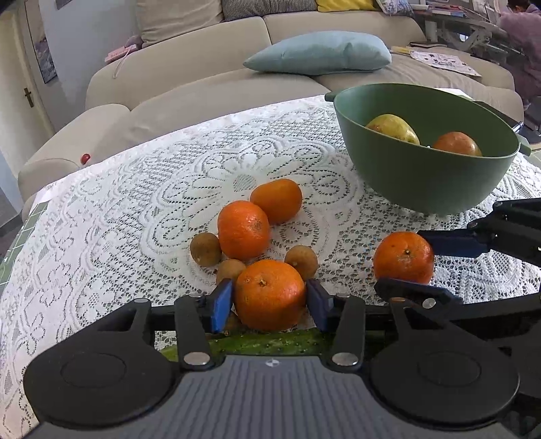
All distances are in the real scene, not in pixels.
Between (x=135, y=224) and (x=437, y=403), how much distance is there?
1.015 feet

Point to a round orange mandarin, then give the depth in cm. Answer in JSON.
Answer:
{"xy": [269, 294], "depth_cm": 13.5}

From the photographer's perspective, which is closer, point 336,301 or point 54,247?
point 336,301

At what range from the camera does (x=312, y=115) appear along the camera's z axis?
0.41m

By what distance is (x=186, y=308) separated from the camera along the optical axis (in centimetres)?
9.2

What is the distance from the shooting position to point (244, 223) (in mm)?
180

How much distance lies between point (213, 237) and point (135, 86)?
1.18 metres

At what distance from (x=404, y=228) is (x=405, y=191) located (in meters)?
0.04

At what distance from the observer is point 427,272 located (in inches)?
5.37

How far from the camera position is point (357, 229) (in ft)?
0.68

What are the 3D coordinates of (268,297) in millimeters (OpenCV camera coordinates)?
(-2, 39, 134)

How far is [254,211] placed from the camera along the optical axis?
0.614ft

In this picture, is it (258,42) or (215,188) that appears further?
(258,42)

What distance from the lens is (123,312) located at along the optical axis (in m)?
0.08

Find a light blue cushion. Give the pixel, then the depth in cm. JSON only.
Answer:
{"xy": [318, 54], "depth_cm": 60.3}

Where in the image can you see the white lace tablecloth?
(101, 236)

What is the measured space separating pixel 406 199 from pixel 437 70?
2.811 feet

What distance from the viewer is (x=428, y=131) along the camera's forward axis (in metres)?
0.27

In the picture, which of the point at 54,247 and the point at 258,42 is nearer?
the point at 54,247

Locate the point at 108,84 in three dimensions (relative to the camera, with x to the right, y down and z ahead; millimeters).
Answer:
(-803, -697, 905)
